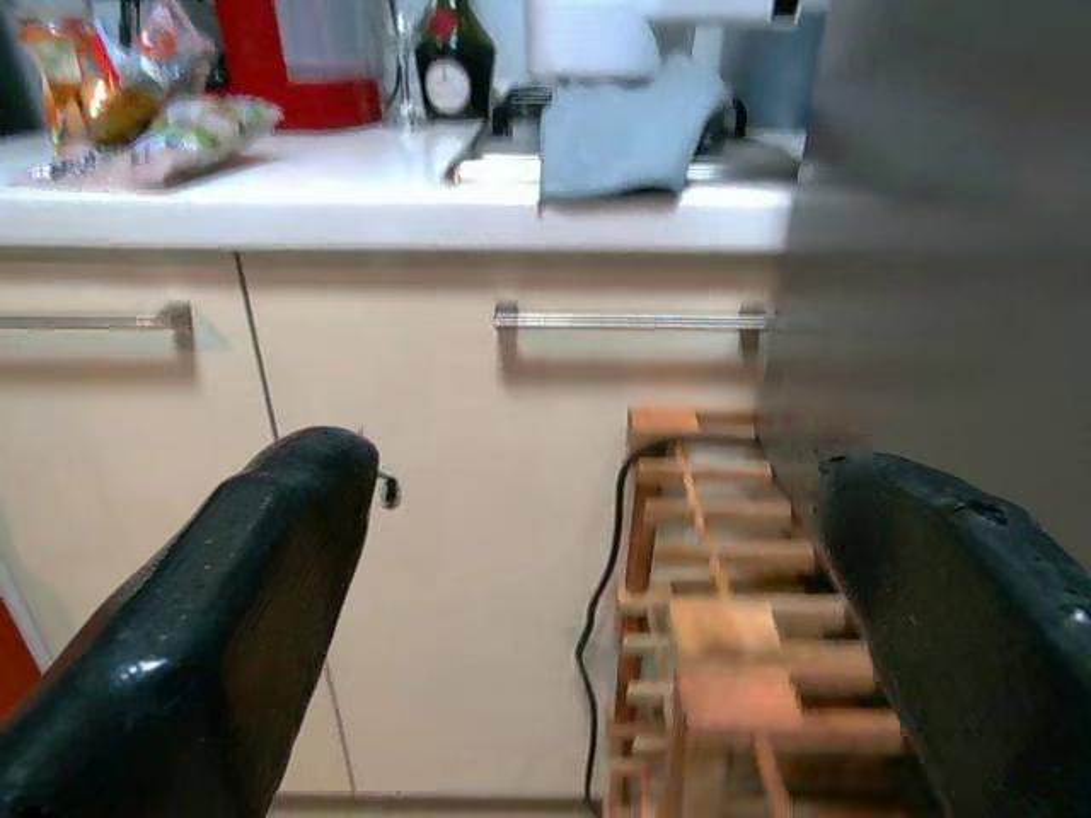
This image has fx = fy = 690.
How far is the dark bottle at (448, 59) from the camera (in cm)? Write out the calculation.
Real size ≈ 9.6 cm
Edge pixels: (416, 59), (495, 59)
Apparent size = 495 - 416 = 79 px
Distance from the camera = focal length * real size / apparent size = 690 * 9.6 / 79 = 83.8 cm
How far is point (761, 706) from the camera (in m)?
0.290
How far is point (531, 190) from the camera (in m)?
0.464
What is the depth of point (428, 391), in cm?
53.4
